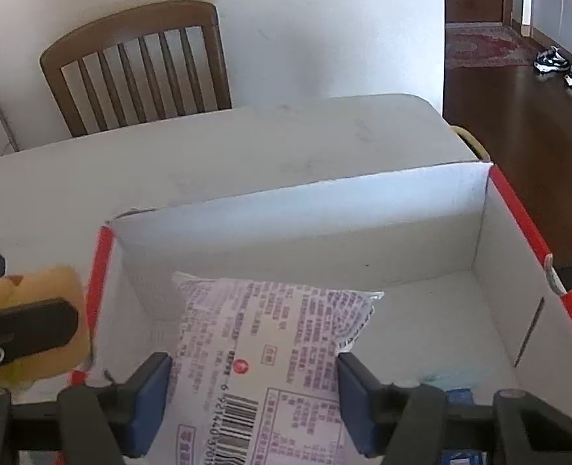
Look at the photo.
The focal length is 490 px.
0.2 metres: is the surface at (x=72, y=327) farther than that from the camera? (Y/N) N.
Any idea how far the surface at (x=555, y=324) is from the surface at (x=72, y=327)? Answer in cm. 24.8 centimetres.
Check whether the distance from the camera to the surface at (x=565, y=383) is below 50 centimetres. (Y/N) Y.
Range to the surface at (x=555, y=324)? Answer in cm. 24.6 centimetres.
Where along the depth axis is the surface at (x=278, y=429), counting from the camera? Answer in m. 0.124 metres.
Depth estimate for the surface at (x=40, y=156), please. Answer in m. 0.626 metres.
